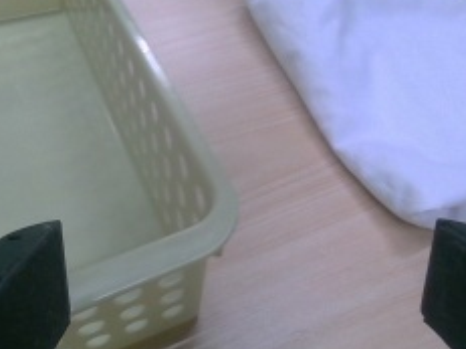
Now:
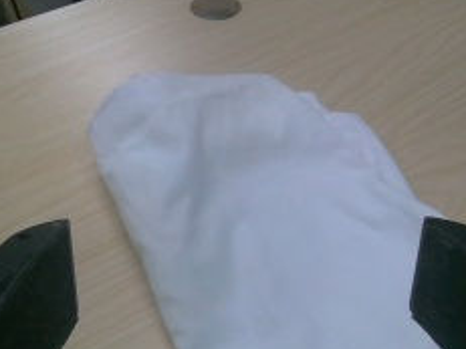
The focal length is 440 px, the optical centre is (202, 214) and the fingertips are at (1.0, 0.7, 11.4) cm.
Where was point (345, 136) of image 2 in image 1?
out of view
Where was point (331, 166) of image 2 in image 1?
[460, 22]
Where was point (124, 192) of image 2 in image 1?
[276, 14]
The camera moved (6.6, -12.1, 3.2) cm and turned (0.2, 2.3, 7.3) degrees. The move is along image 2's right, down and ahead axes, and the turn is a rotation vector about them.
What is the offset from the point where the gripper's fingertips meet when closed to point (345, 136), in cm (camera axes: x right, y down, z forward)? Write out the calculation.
Match in image 1: out of view, so can't triangulate
Depth by eye ≈ 29.5 cm
Right of the camera = (x - centre x) · depth / focal length = (345 - 202) · 29.5 / 440 = 9.6 cm
Down from the camera = (y - centre y) · depth / focal length = (136 - 214) · 29.5 / 440 = -5.2 cm
Offset = (right, down, depth) - fingertips = (9.6, -5.2, 29.5) - (1.0, 0.7, 11.4) = (8.6, -5.9, 18.1) cm
Would the fingertips close on that exact spot? no
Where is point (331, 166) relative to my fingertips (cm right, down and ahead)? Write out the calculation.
Match in image 1: (460, 22)
Lens distortion: small
Without the rotation = (460, 22) rotated by (-0.2, -2.3, -7.3) degrees = (411, -2)
Disparity in y = -2 - 166 = -168 px
Pixels from centre = -2 - 214 = -216 px
Depth = (focal length · move down - pixels from centre · move ahead) / disparity = (440 · (-12.1) - (-216) · 3.2) / (-168) = (-5324 - (-691.2)) / (-168) = -4632.8 / (-168) = 27.6 cm
Right of the camera = (x - centre x) · depth / focal length = (331 - 202) · 27.6 / 440 = 8.1 cm
Down from the camera = (y - centre y) · depth / focal length = (166 - 214) · 27.6 / 440 = -3.0 cm
Offset = (right, down, depth) - fingertips = (8.1, -3.0, 27.6) - (1.0, 0.7, 11.4) = (7.1, -3.7, 16.2) cm
Would the fingertips close on that exact spot? no
